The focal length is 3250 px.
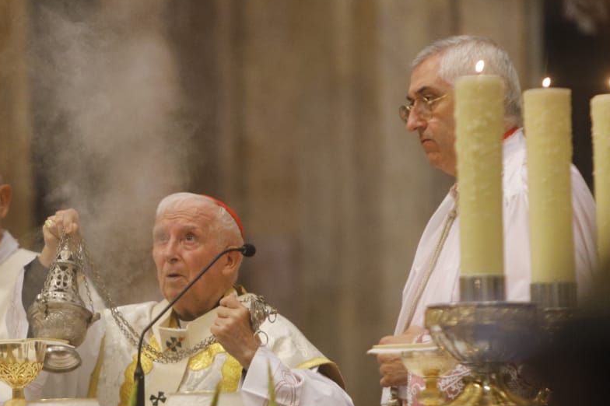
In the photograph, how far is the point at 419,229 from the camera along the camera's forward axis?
1128 cm

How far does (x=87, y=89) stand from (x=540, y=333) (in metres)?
10.3

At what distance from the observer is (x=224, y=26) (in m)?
11.5

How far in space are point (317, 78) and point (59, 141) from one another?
939 millimetres

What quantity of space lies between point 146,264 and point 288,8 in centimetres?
117

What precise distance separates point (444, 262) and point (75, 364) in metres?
1.82

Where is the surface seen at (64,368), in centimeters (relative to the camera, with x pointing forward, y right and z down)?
(551, -41, 28)

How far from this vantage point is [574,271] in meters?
3.90

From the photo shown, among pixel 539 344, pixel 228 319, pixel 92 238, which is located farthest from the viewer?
pixel 92 238

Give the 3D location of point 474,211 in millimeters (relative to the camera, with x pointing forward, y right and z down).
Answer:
(3839, 199, 10)

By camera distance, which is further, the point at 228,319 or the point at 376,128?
the point at 376,128

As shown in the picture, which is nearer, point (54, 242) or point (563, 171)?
point (563, 171)

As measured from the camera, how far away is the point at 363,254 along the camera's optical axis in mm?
11278

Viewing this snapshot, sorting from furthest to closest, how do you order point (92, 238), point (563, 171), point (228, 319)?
point (92, 238) → point (228, 319) → point (563, 171)

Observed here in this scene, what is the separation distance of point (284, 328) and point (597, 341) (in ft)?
24.3

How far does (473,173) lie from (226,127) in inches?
297

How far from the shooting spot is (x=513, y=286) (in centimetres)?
602

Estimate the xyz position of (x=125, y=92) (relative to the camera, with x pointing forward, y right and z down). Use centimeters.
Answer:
(1142, -63, -39)

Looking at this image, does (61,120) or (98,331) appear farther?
(61,120)

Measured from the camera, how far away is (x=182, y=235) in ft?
28.2

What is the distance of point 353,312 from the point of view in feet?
36.6

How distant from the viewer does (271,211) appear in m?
11.3

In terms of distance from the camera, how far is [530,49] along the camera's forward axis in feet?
34.9
